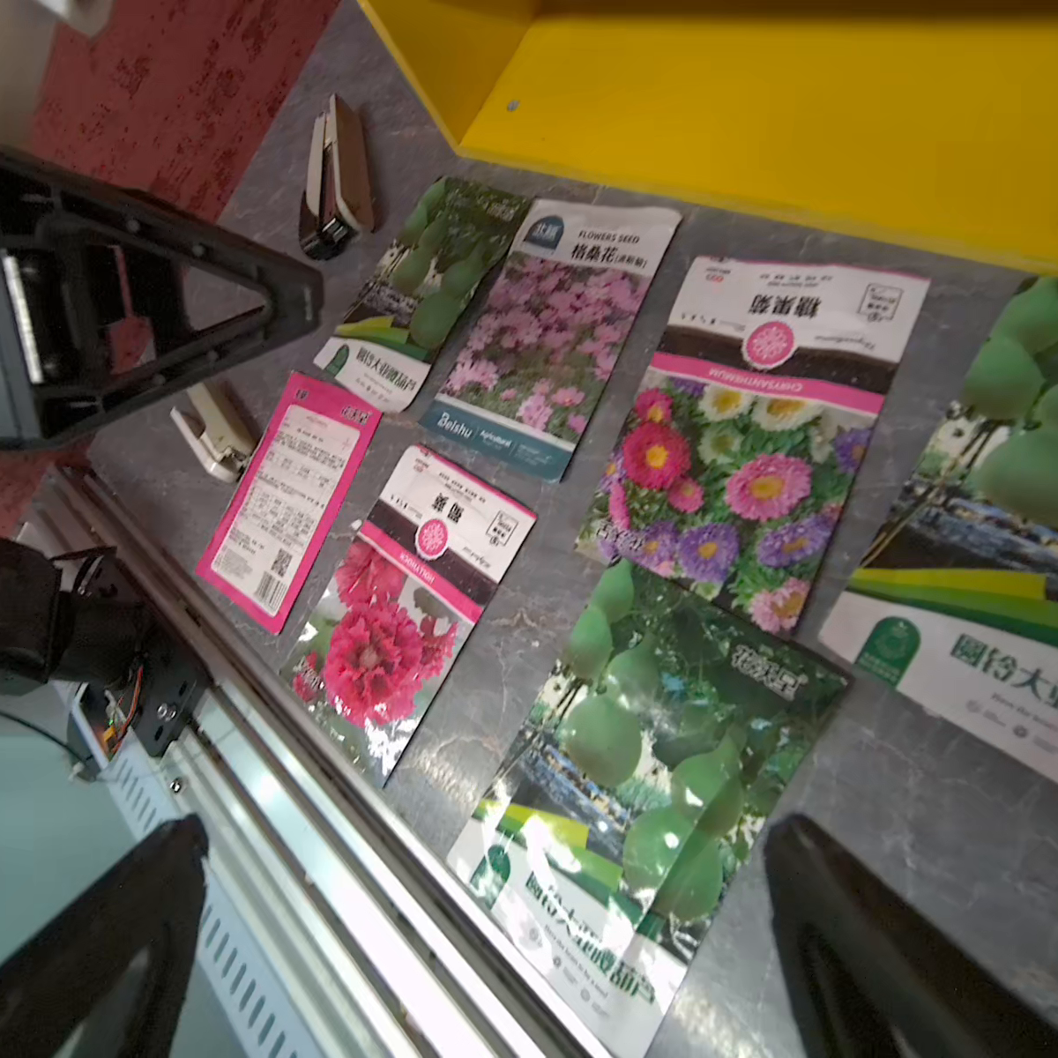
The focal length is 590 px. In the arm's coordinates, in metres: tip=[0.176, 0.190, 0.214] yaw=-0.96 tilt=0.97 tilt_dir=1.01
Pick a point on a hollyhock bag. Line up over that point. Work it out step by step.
Hollyhock bag: pixel (428, 556)
Where the gripper would land: (709, 814)
Error right in the image ≈ -0.148 m
Error up in the image ≈ 0.133 m
Image right, in the arm's axes = (cos(yaw), sin(yaw)) = (cos(-0.96), sin(-0.96)) = (0.574, -0.819)
Image up, in the arm's axes = (-sin(yaw), cos(yaw)) = (0.819, 0.574)
Move = error right * image right + error up * image up = -0.148 * (0.574, -0.819) + 0.133 * (0.819, 0.574) = (0.024, 0.198) m
Goal = tip + move = (0.176, 0.190) + (0.024, 0.198) = (0.200, 0.388) m
Distance to move = sqrt(0.024^2 + 0.198^2) = 0.199 m
Lined up before the move (within 0.02 m)? 0.199 >= 0.02, so no
